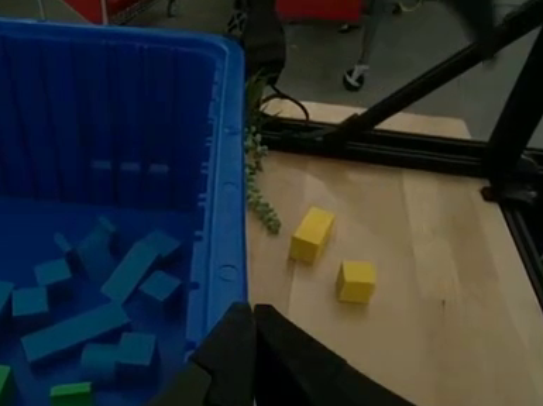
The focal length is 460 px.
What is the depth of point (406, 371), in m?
0.394
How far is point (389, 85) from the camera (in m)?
2.678
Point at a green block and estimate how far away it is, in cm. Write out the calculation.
Position in the image: (68, 396)
Opposite edges: (50, 399), (92, 399)
Span in the image = 92 - 50 = 42 px
Physical span ≈ 3.1 cm
Depth = focal length · physical span / span in the image = 460 · 3.1 / 42 = 34.0 cm
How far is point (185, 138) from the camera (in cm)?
43.3
